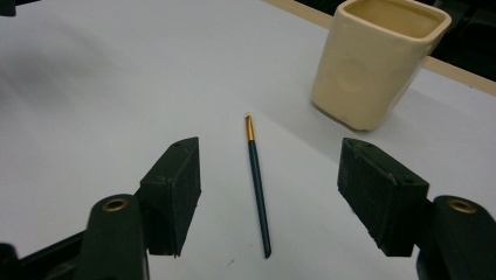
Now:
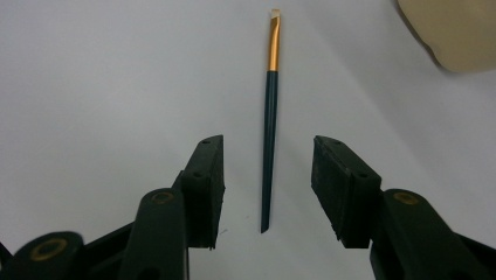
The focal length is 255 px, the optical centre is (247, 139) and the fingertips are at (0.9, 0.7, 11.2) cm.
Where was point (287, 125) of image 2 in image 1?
[269, 172]
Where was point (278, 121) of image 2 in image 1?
[262, 171]
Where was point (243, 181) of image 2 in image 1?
[242, 214]
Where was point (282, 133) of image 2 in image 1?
[267, 178]
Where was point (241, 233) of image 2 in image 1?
[247, 261]
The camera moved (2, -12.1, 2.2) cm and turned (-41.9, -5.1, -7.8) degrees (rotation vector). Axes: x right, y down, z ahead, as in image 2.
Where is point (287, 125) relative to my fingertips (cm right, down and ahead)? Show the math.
Same point in image 1: (269, 172)
Lens distortion: small
With the camera's turn undone = (269, 172) rotated by (41.9, 5.1, 7.8) degrees = (309, -31)
Shift in y = -31 - 125 = -156 px
Pixels from centre = -31 - 139 = -170 px
Depth = (focal length · move down - pixels from centre · move ahead) / shift = (255 · (-12.1) - (-170) · 2.2) / (-156) = (-3085.5 - (-374)) / (-156) = -2711.5 / (-156) = 17.4 cm
Right of the camera = (x - centre x) · depth / focal length = (287 - 247) · 17.4 / 255 = 2.7 cm
Down from the camera = (y - centre y) · depth / focal length = (125 - 139) · 17.4 / 255 = -1.0 cm
From the fingertips = (right, down, depth) - fingertips = (2.7, -1.0, 17.4) - (0.9, 0.7, 11.2) = (1.8, -1.7, 6.2) cm
Between the fingers? no
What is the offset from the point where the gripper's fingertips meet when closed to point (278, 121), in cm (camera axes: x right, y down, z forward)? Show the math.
Same point in image 1: (262, 171)
Lens distortion: small
With the camera's turn undone = (262, 171) rotated by (41.9, 5.1, 7.8) degrees = (301, -34)
Shift in y = -34 - 121 = -155 px
Pixels from centre = -34 - 139 = -173 px
Depth = (focal length · move down - pixels from centre · move ahead) / shift = (255 · (-12.1) - (-173) · 2.2) / (-155) = (-3085.5 - (-380.6)) / (-155) = -2704.9 / (-155) = 17.5 cm
Right of the camera = (x - centre x) · depth / focal length = (278 - 247) · 17.5 / 255 = 2.1 cm
Down from the camera = (y - centre y) · depth / focal length = (121 - 139) · 17.5 / 255 = -1.2 cm
From the fingertips = (right, down, depth) - fingertips = (2.1, -1.2, 17.5) - (0.9, 0.7, 11.2) = (1.2, -1.9, 6.3) cm
Between the fingers? no
